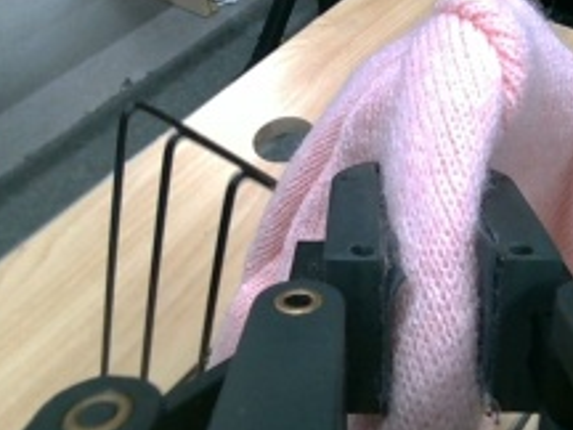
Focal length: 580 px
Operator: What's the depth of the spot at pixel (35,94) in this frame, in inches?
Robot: 59.2
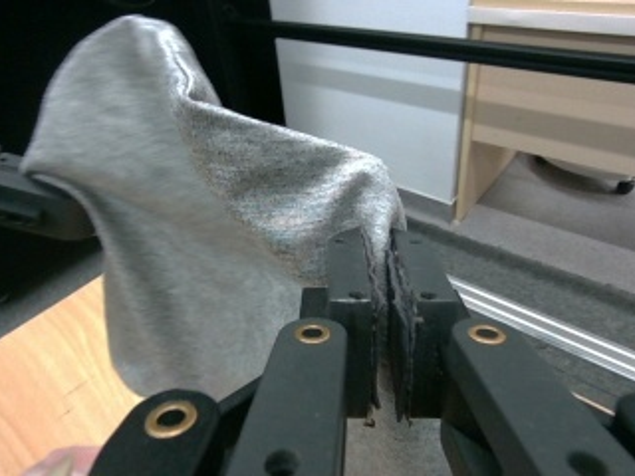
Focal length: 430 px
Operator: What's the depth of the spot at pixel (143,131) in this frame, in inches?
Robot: 5.9
